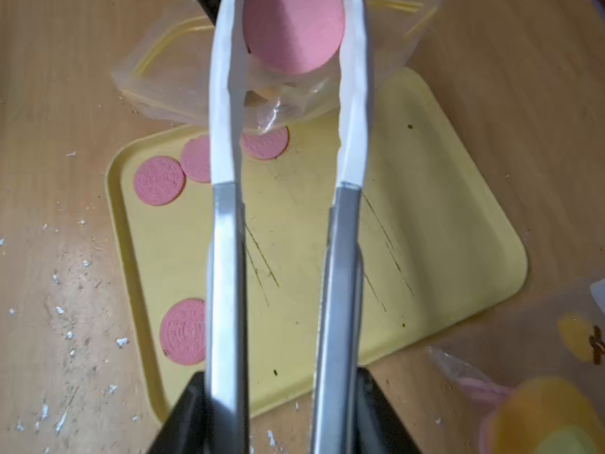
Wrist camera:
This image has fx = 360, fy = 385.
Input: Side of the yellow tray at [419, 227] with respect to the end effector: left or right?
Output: Right
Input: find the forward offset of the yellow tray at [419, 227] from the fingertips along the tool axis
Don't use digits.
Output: Twenty centimetres
